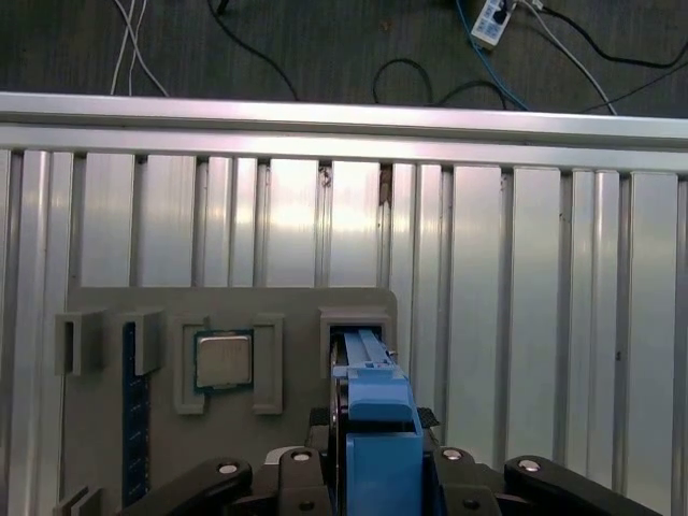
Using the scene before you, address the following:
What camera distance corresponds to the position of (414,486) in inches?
4.58

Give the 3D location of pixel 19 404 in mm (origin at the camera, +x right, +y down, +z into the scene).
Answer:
(-207, 92, 272)

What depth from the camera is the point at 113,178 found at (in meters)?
0.276

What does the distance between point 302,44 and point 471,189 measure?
1011mm

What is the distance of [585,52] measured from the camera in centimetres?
114.1

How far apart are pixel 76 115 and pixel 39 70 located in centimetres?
112.7

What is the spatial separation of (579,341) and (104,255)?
31.7 centimetres

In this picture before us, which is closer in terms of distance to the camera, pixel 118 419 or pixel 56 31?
pixel 118 419

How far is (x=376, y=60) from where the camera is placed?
112.5cm

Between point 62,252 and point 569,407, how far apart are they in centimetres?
34.6

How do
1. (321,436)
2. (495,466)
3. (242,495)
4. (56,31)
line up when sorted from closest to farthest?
(242,495) < (321,436) < (495,466) < (56,31)

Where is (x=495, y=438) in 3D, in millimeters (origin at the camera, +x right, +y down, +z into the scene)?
(100, 115, 277)

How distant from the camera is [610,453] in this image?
0.911ft

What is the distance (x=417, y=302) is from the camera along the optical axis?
278 millimetres

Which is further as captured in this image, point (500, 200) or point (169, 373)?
point (500, 200)

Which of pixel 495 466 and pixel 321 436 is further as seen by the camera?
pixel 495 466

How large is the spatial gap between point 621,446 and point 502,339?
0.107 meters

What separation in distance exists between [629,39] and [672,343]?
122.5cm

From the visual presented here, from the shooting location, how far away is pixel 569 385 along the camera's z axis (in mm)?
279

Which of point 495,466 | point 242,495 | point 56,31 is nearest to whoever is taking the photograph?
point 242,495

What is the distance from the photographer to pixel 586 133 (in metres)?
0.278

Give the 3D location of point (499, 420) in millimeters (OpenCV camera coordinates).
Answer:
(104, 104, 278)

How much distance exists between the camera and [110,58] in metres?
1.117
